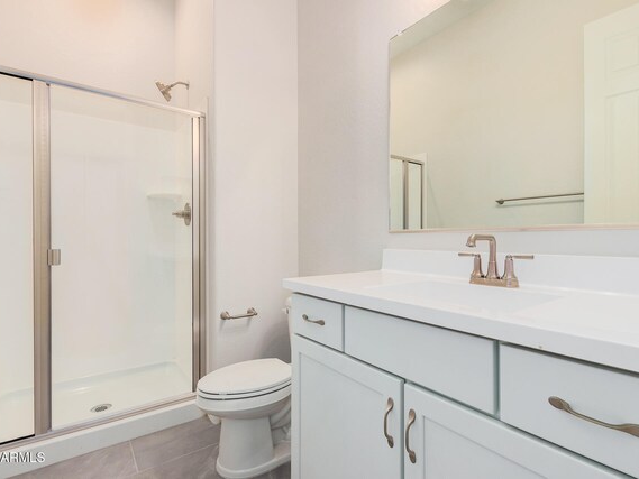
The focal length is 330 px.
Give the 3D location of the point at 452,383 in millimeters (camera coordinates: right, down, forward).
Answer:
(262, 284, 647)

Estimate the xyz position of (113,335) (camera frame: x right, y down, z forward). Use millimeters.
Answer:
(-1349, 635, 2192)

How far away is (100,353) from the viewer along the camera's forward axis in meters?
2.14

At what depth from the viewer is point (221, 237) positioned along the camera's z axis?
183cm

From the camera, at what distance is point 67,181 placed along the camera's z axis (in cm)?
204

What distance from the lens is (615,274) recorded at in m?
0.82

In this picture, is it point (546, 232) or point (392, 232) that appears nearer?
point (546, 232)

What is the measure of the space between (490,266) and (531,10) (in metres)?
0.83

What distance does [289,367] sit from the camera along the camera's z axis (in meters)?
1.53

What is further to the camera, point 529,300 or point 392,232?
point 392,232

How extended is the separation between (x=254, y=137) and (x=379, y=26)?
0.87m

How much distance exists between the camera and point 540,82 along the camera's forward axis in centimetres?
102

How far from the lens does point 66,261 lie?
202 centimetres

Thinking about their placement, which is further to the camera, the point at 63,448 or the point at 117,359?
the point at 117,359

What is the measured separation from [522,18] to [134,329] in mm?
2590

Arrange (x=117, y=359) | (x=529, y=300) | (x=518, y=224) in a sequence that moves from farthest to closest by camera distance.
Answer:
(x=117, y=359), (x=518, y=224), (x=529, y=300)

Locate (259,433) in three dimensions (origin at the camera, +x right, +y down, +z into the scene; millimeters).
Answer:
(-252, 826, 1408)

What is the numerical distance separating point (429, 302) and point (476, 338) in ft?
0.45

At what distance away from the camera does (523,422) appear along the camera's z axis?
539 millimetres

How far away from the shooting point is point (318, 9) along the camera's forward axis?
1901mm

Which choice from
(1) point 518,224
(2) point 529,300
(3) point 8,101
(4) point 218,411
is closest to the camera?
(2) point 529,300

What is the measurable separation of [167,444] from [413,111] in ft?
6.22

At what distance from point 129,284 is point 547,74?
96.8 inches
